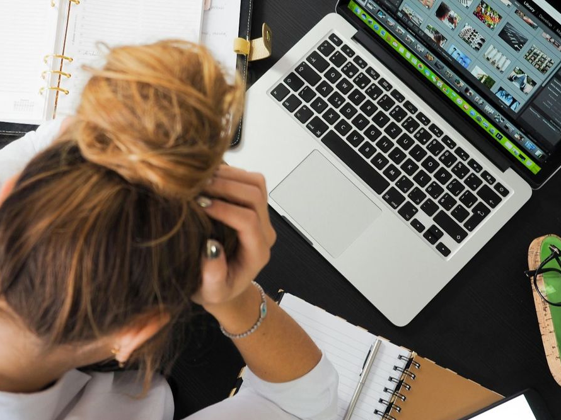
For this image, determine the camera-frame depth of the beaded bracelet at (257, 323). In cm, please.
68.5 centimetres or so.

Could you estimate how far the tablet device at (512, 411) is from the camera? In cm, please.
That's 75.0 centimetres.

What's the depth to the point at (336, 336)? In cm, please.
The point at (336, 336) sits about 77.4 centimetres away.

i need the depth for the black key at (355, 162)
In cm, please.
Approximately 80.9 centimetres.

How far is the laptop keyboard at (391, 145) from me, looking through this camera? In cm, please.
81.0 centimetres from the camera.

